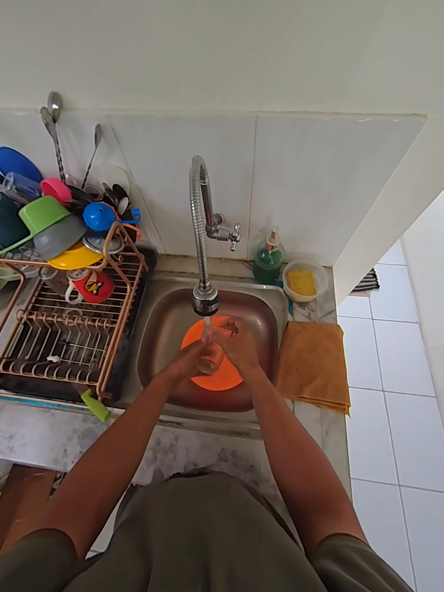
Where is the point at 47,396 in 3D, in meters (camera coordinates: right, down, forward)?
(-0.418, 0.240, 0.589)

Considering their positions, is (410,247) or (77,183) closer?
(77,183)

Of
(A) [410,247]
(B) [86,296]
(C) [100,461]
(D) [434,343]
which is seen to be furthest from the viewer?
(A) [410,247]

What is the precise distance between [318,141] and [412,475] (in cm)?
154.6

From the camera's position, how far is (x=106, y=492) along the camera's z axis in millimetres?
342

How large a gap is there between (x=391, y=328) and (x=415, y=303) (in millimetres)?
206

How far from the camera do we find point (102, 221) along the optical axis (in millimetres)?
521

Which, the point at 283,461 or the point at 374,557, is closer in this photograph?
the point at 374,557

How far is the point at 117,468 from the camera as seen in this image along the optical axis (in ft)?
1.206

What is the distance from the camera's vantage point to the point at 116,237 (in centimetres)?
54.7

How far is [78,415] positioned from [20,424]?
13.1 cm

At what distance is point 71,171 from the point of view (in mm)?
518

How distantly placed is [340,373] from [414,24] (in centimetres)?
63.3

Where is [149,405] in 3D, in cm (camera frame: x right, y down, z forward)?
(-13.1, 19.9, 44.8)

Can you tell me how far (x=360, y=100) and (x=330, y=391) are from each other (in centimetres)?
59.4

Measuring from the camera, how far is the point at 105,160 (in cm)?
49.2

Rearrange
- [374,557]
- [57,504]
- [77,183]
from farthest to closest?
1. [77,183]
2. [57,504]
3. [374,557]

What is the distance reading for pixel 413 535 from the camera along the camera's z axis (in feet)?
3.522

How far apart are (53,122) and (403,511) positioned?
1834 millimetres

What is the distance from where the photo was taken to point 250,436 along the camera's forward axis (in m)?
0.550

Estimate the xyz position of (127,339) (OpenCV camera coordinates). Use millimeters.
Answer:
(-243, 111, 633)

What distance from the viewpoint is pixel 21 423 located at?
56.9 cm

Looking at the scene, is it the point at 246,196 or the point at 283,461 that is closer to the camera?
the point at 283,461
